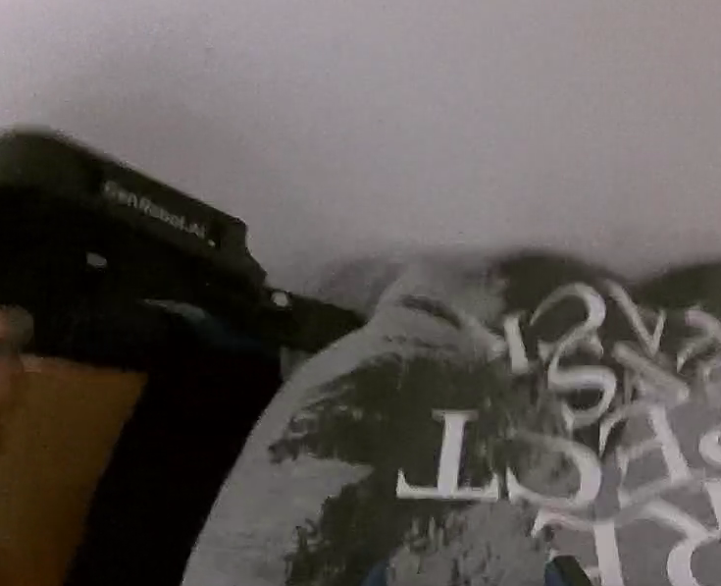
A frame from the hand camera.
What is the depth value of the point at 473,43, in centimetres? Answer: Maybe 26.8 centimetres.
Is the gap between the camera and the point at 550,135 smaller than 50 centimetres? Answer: Yes
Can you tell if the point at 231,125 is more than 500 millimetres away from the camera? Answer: No
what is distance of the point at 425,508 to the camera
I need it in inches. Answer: 6.9 inches, roughly.
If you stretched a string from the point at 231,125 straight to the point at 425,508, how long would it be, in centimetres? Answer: It's about 16.9 centimetres.
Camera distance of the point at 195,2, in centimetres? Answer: Depth: 25.7 centimetres.
